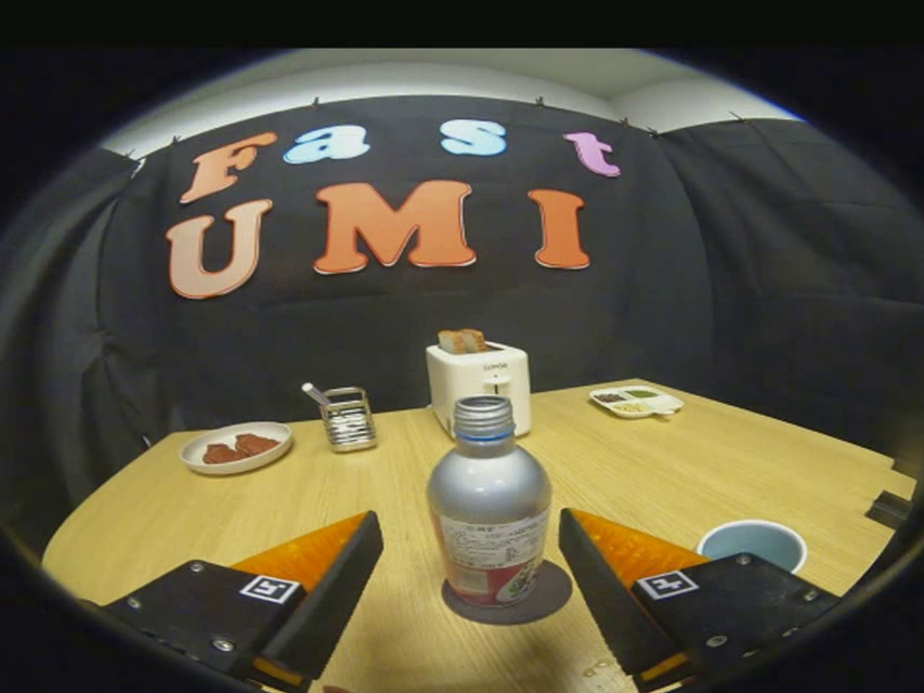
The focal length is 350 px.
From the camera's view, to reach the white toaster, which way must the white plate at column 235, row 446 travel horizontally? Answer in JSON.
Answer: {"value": "right"}
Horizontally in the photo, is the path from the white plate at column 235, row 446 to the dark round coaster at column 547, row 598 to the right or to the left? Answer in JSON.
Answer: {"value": "right"}
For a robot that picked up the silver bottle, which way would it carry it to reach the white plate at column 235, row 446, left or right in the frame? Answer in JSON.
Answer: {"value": "left"}
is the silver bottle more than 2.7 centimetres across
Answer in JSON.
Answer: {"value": true}
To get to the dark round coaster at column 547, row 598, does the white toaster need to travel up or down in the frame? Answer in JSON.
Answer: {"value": "down"}
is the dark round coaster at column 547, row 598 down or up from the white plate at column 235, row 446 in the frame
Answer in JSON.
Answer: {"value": "down"}
